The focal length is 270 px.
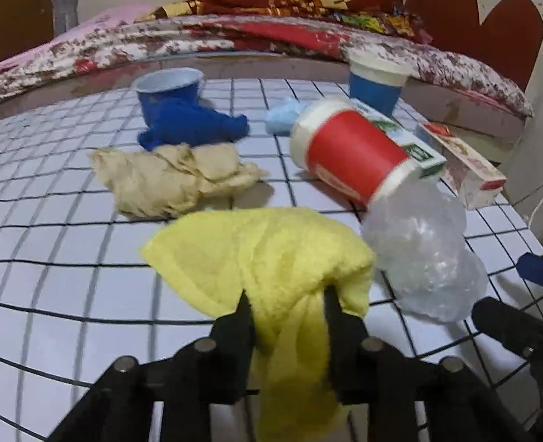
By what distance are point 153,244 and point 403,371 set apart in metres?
0.142

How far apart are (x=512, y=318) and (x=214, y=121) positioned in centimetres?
25.5

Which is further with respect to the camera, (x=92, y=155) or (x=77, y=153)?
(x=77, y=153)

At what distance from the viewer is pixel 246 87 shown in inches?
15.02

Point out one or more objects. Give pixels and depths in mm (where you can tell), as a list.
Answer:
- red paper cup (354,155): 165 mm
- blue rag (194,124): 216 mm
- beige crumpled rag (172,178): 168 mm
- light blue wad (283,120): 258 mm
- crumpled clear plastic bag (425,253)
- yellow cloth (269,258): 111 mm

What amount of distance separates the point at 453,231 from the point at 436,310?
0.144 feet

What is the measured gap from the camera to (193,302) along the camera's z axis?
13.4 centimetres

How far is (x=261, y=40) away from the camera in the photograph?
431mm

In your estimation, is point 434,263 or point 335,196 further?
point 335,196

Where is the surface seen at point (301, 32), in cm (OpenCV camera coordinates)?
(5.4, -38.1, 45.2)

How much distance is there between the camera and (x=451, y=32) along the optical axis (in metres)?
0.838

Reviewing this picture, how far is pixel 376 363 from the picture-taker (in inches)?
2.64

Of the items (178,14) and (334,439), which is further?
(178,14)

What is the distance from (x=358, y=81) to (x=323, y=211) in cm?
17.0

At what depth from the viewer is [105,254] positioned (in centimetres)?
15.5

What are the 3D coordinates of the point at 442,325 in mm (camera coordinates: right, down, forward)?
(101, 63, 130)

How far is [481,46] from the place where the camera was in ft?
2.299

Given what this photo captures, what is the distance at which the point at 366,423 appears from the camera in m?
0.095
